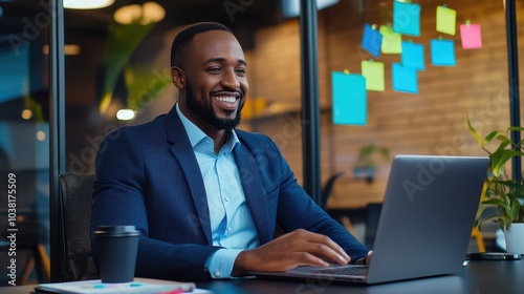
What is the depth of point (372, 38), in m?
3.752
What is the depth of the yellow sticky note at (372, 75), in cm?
374.0
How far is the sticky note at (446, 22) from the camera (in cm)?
402.0
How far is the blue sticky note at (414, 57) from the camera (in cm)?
386.9
